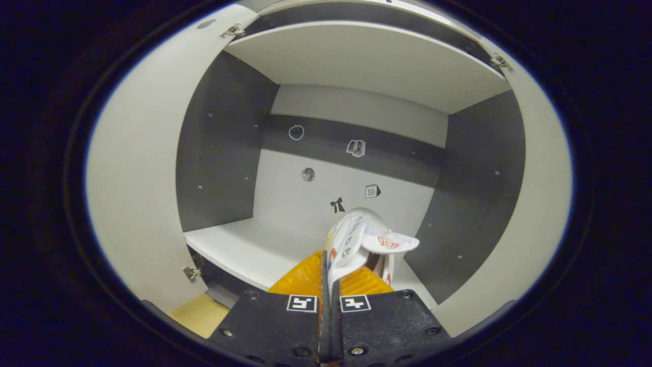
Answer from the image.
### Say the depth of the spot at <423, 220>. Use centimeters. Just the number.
36.7

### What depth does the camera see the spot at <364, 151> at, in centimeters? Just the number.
38.3

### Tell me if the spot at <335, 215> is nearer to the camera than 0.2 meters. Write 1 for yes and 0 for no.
0

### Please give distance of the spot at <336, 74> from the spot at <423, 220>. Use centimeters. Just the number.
46.3

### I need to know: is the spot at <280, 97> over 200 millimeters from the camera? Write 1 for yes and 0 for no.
1

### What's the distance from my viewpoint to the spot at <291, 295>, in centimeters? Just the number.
6.8

